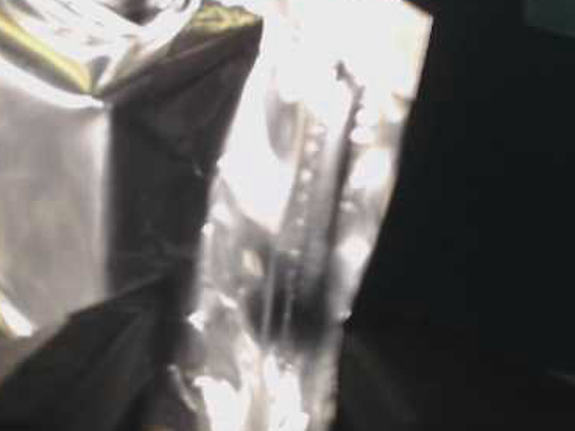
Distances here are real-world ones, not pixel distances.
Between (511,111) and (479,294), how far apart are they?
2.6cm

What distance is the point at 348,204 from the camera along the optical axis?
0.152 meters

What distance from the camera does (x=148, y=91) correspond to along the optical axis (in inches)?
6.67

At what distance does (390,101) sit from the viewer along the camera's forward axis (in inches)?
5.69

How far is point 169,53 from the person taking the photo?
0.169 meters

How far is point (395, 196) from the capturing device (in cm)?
15.1

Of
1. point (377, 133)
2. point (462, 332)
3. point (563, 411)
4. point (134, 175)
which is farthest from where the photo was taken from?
point (134, 175)

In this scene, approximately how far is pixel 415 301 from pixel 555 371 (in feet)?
0.116

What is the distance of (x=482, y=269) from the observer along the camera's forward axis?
5.58 inches

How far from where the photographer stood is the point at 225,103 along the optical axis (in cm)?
16.7

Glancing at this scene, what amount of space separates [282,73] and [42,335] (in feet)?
0.181

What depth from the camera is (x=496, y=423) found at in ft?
0.347

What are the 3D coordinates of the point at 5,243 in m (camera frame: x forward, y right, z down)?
(0.210, -0.059, 0.006)

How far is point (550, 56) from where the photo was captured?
12.9 centimetres

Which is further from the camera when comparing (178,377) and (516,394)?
(178,377)

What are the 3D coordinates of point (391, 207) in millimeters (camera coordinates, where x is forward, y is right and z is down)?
(152, 16, -1)

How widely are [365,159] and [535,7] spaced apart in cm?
3.3

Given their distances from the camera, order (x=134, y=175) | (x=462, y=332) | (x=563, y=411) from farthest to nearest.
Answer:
(x=134, y=175), (x=462, y=332), (x=563, y=411)

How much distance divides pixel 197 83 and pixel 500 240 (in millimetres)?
58

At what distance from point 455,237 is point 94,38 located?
0.256 ft

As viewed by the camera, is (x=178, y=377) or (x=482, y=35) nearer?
(x=482, y=35)

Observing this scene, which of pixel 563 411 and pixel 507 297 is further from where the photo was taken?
pixel 507 297

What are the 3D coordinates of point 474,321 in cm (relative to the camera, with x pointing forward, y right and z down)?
(12.5, 2.3, 1.3)
